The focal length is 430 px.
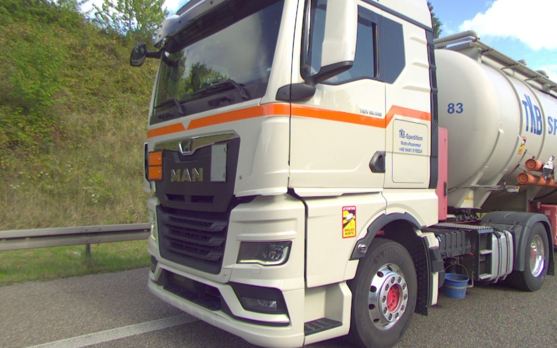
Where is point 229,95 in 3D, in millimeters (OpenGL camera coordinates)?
(-394, 610, -3433)

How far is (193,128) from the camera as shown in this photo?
390cm

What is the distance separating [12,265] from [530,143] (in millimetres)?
9656

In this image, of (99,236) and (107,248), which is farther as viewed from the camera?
(107,248)

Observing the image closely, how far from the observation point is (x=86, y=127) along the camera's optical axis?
46.3 feet

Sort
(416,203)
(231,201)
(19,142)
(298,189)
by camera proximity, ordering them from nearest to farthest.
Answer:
(298,189) < (231,201) < (416,203) < (19,142)

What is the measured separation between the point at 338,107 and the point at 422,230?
166 cm

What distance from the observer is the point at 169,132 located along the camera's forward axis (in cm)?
426

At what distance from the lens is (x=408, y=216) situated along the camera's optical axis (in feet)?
13.0

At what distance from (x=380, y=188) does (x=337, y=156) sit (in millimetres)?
613

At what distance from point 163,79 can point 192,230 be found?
192 centimetres

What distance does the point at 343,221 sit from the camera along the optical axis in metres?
3.41

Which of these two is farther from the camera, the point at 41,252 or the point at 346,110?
the point at 41,252

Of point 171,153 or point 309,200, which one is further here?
point 171,153

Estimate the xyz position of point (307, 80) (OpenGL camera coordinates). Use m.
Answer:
(0.22, 0.68, -3.24)

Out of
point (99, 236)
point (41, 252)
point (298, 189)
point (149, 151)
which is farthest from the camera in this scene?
point (41, 252)

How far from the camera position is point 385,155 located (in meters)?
3.77

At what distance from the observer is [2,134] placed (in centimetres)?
1153

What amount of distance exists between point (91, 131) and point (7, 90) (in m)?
2.85

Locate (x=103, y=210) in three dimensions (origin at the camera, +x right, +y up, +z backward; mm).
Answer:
(-4724, -940, -11400)

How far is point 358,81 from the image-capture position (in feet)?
11.8

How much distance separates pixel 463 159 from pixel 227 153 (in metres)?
3.79

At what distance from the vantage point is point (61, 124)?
46.1 feet
